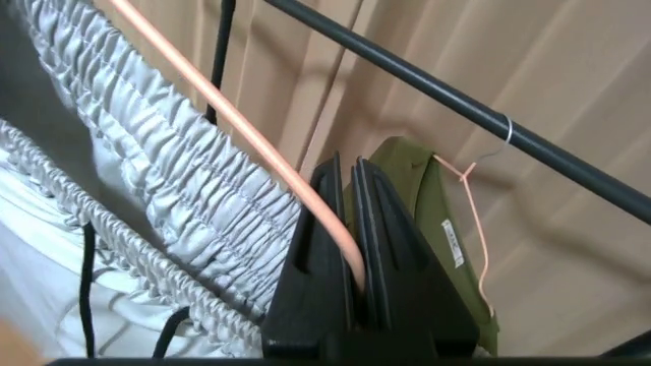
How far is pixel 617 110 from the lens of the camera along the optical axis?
483 mm

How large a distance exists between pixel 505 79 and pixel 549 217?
0.267m

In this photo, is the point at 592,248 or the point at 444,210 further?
the point at 592,248

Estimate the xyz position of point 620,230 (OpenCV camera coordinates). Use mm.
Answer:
(496, 77, 548)

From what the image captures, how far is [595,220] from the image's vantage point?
56.2cm

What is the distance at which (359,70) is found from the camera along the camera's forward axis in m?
0.628

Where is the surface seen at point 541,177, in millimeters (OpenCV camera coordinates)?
(385, -12, 582)

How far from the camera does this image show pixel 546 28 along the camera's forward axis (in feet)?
1.573

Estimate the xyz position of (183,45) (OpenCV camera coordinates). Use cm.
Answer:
(-36.5, -36.0, 84.8)

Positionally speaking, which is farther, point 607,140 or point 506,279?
point 506,279

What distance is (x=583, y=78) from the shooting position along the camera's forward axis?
19.38 inches

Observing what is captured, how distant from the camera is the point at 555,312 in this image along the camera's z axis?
2.235ft

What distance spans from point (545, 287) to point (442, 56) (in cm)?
50.3

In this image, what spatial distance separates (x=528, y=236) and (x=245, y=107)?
2.281ft

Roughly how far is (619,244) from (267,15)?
77.0 centimetres

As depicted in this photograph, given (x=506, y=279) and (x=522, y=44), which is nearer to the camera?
(x=522, y=44)

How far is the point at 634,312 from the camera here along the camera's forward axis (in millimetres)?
604

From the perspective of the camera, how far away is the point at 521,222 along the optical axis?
634 millimetres

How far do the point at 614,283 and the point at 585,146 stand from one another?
270 millimetres

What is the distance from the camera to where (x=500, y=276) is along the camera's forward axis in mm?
704

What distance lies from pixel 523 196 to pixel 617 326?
1.047ft
